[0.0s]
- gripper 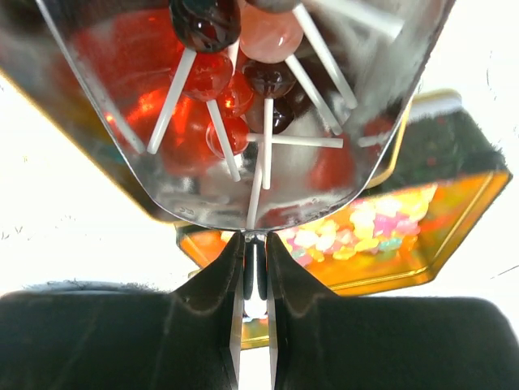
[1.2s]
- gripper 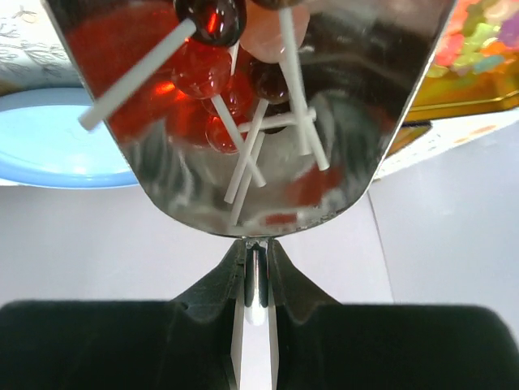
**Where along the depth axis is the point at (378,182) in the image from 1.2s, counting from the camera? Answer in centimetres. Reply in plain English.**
Looks like 75.4 centimeters.

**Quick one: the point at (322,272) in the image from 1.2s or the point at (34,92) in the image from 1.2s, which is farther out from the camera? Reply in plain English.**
I think the point at (322,272) in the image from 1.2s.

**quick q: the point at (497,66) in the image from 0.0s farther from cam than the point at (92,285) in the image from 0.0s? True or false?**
false

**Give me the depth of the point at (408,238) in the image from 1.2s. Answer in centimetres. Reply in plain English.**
About 69.1 centimeters from the camera.

